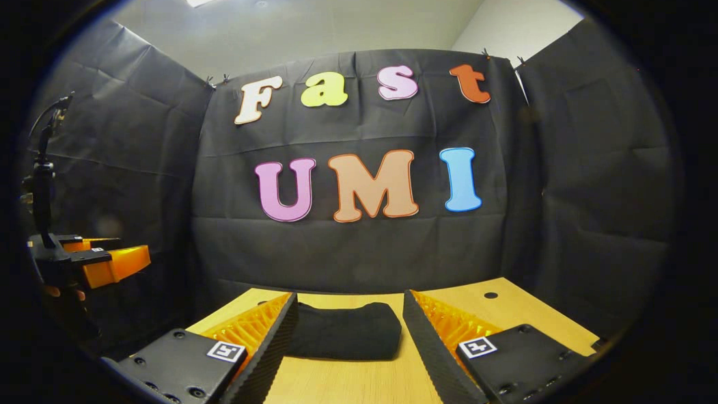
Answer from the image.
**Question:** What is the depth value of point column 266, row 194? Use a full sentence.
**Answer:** From the lens, point column 266, row 194 is about 97.6 centimetres away.

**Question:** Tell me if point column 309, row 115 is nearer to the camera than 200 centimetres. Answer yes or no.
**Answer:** Yes

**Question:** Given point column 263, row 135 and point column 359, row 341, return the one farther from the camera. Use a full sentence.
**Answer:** Of point column 263, row 135 and point column 359, row 341, the more distant from the viewpoint is point column 263, row 135.

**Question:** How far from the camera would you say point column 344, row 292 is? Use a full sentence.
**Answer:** Looking through the camera, point column 344, row 292 is about 90.0 centimetres away.

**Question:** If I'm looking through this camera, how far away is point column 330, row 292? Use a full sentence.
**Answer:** The distance between the lens and point column 330, row 292 is 90.6 centimetres.

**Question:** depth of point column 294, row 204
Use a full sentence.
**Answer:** The camera depth at point column 294, row 204 is 95.7 centimetres.

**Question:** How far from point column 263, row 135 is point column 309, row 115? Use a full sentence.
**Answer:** The real-world distance between point column 309, row 115 and point column 263, row 135 is approximately 25.6 centimetres.

